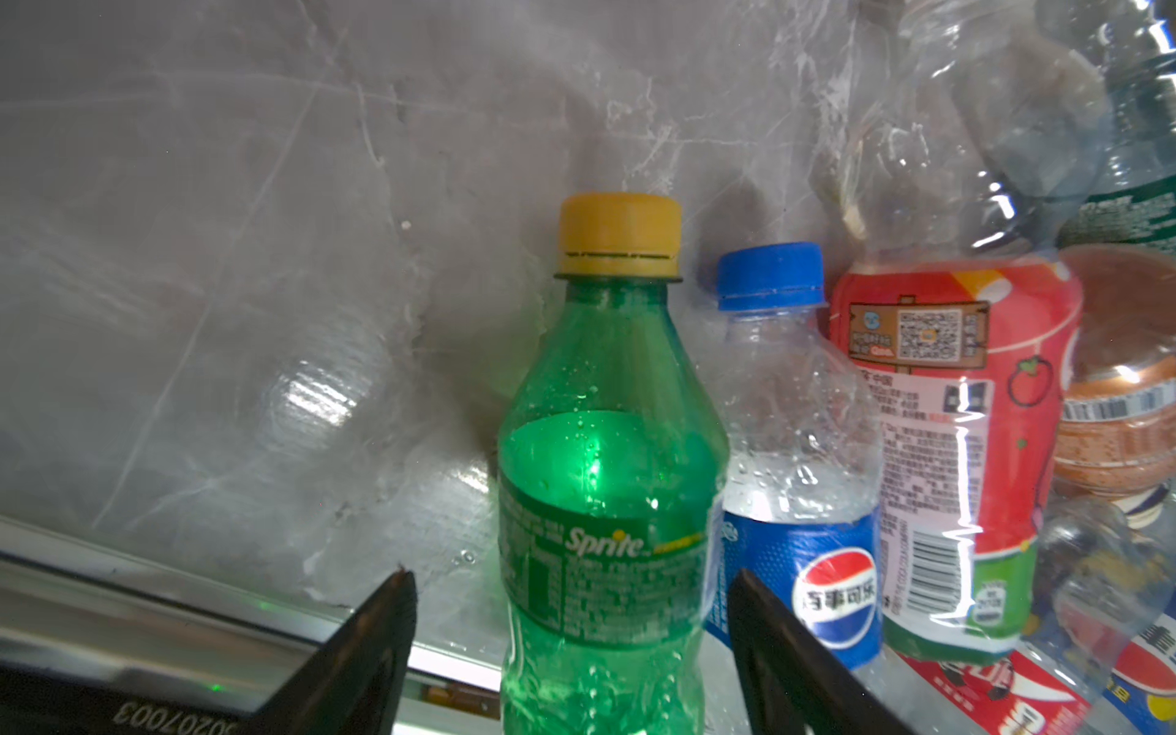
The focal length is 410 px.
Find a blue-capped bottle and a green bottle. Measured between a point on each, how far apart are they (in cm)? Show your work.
Blue-capped bottle: at (798, 409), depth ≈ 11.4 cm
Green bottle: at (610, 435), depth ≈ 9.0 cm
Difference across the image ≈ 5.4 cm
Depth difference = 11.4 - 9.0 = 2.4 cm
Straight-line distance = sqrt(difference across the image^2 + depth difference^2) = sqrt(5.4^2 + 2.4^2) = 5.9 cm
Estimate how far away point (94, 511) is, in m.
0.113
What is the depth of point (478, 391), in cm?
13.4
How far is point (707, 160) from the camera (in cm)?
14.0
